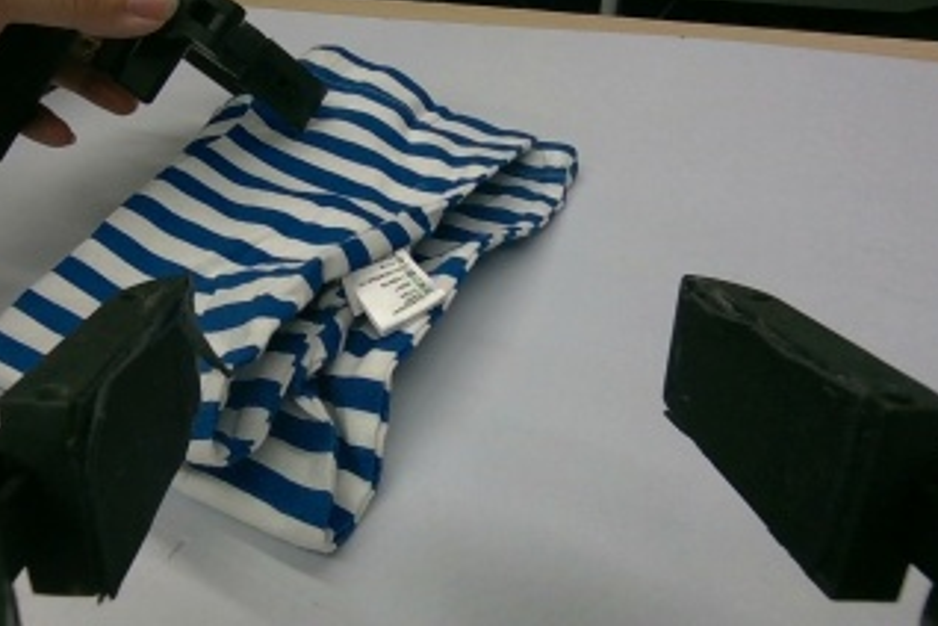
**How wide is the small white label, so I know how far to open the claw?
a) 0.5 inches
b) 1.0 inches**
b

